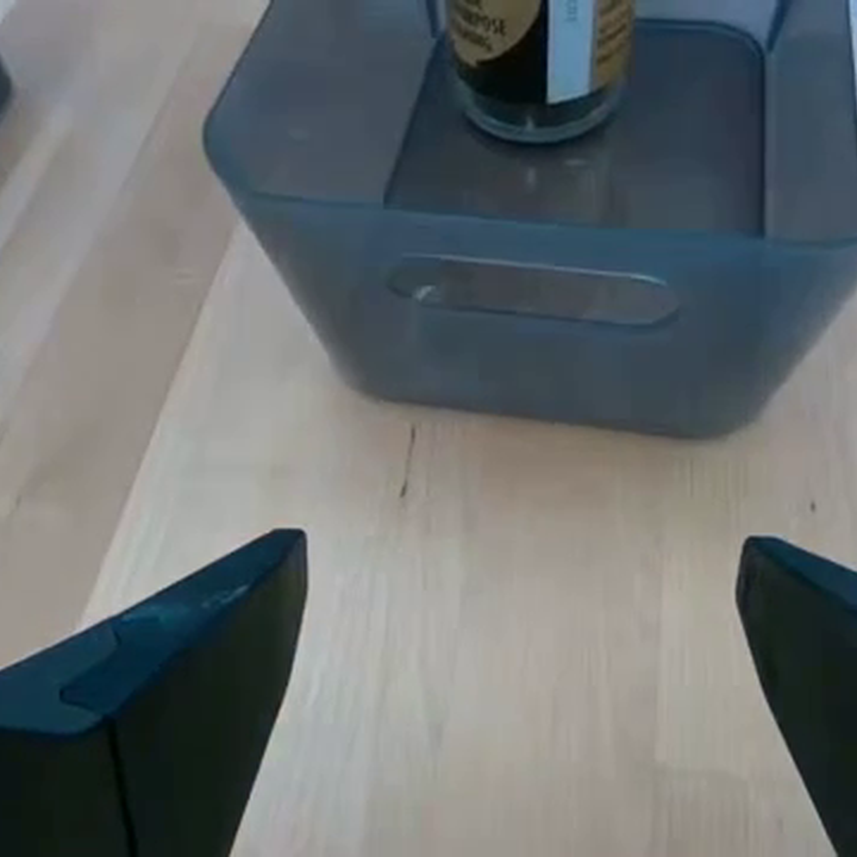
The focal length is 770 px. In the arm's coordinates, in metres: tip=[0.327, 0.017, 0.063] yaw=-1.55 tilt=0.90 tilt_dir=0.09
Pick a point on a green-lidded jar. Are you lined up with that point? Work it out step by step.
Green-lidded jar: at (539, 48)
Going straight down, the gripper lands at: (524, 693)
Offset right in the picture ≈ 0.015 m
Offset up in the picture ≈ 0.170 m
Picture right, in the arm's axes = (cos(yaw), sin(yaw)) = (cos(-1.55), sin(-1.55)) = (0.021, -1.000)
Picture up, in the arm's axes = (-sin(yaw), cos(yaw)) = (1.000, 0.021)
Move = offset right × picture right + offset up × picture up = 0.015 × (0.021, -1.000) + 0.170 × (1.000, 0.021) = (0.170, -0.011) m
Target = tip + move = (0.327, 0.017) + (0.170, -0.011) = (0.497, 0.006) m
Distance to move = √(0.170² + (-0.011)²) = 0.170 m
Lined up (within 0.02 m)? 0.170 ≥ 0.02, so no
